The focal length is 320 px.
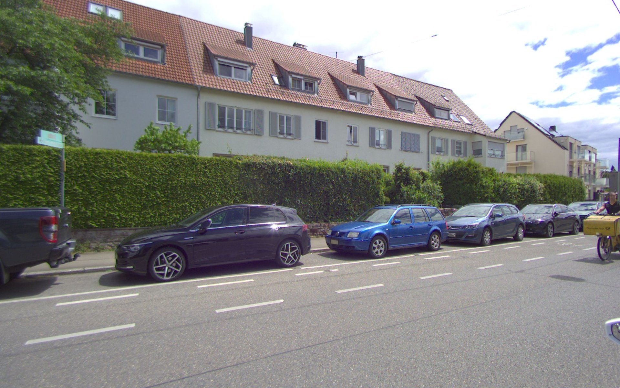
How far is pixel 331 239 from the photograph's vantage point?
898 centimetres

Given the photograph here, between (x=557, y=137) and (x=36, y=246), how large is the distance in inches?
1980

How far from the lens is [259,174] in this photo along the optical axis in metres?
11.3

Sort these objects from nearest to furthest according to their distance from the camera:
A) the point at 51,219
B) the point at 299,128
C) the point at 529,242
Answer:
the point at 51,219, the point at 529,242, the point at 299,128

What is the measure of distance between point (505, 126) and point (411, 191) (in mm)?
33761

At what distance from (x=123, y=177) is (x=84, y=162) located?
1.01 metres

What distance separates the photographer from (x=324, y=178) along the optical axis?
12.7 metres

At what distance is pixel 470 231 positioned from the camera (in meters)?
11.2

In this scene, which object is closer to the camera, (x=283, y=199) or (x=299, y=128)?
(x=283, y=199)

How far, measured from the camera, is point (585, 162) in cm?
4780

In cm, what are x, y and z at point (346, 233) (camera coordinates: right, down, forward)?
(94, 99, 877)

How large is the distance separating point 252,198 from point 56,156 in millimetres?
5537

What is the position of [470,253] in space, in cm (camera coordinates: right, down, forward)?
(455, 158, 914)

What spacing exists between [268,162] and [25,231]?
7.30m

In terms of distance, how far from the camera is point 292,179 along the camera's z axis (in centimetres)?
1196

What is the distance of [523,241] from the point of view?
1174 cm

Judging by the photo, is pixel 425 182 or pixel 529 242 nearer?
pixel 529 242

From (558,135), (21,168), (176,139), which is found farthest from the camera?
(558,135)

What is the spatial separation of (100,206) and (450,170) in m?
17.3

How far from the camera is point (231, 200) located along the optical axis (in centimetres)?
1076

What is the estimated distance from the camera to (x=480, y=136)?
30.7m

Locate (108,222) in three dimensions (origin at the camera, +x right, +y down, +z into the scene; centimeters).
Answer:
(-572, 70, 893)

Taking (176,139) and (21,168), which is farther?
(176,139)
